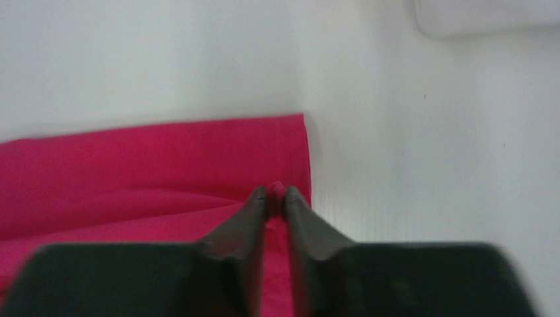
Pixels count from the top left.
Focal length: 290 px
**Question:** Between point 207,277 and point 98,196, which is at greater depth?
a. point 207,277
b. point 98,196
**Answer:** b.

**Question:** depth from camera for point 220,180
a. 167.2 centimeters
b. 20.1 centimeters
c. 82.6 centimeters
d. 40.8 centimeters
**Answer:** b.

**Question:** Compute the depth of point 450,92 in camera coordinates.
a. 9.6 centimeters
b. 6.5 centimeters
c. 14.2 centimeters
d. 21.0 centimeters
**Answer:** d.

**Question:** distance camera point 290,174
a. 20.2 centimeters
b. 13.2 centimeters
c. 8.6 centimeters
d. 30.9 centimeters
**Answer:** a.

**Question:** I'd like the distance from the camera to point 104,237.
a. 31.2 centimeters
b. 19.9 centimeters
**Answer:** b.

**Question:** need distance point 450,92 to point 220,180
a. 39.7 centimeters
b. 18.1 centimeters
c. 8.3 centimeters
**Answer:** b.

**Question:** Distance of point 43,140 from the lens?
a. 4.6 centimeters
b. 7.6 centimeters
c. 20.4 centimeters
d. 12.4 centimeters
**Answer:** c.

